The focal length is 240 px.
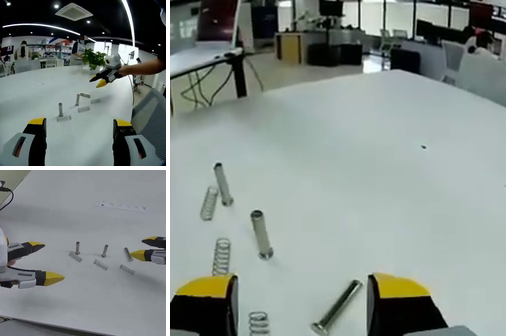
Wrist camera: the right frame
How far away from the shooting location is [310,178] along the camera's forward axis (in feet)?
1.10

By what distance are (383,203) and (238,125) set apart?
0.35 m

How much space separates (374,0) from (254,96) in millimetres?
5891

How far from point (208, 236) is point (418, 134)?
0.42m

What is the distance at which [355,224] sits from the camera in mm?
270

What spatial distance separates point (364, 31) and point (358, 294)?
6.10m

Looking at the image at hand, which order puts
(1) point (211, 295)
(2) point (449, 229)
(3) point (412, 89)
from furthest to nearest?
(3) point (412, 89) > (2) point (449, 229) > (1) point (211, 295)

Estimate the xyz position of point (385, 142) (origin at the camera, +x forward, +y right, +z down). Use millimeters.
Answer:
(440, 88, -47)

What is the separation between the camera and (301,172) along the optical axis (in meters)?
0.35

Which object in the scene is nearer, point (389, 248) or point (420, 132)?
point (389, 248)

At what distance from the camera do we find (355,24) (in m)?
5.34

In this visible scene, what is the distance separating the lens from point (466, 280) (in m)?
0.21

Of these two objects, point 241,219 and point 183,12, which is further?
point 183,12

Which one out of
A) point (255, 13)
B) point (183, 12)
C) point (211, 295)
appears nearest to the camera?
point (211, 295)

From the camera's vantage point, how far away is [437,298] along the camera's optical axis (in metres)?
0.19

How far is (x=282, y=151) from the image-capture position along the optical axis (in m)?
0.40

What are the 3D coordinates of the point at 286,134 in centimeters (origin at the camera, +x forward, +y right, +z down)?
(45.2, -9.6, -6.5)

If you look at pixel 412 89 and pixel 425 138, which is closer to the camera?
pixel 425 138

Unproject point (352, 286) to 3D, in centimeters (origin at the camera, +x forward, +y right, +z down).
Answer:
(20.3, 1.6, 10.7)

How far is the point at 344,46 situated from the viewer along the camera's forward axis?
4.68 meters

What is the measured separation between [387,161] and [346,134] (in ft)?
0.37

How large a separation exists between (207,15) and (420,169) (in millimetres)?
713

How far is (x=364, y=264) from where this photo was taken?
225 mm
